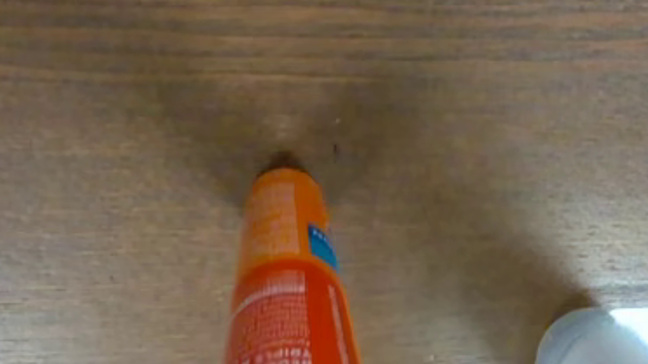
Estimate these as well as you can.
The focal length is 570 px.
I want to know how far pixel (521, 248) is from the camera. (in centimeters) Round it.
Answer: 21 cm.
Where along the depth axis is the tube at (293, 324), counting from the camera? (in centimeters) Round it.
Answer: 10 cm.
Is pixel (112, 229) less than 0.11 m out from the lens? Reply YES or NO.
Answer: NO.
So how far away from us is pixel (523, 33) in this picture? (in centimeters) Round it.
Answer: 19 cm.
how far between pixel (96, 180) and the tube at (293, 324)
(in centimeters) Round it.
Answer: 12 cm.
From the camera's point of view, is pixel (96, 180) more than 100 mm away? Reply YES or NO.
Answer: YES.
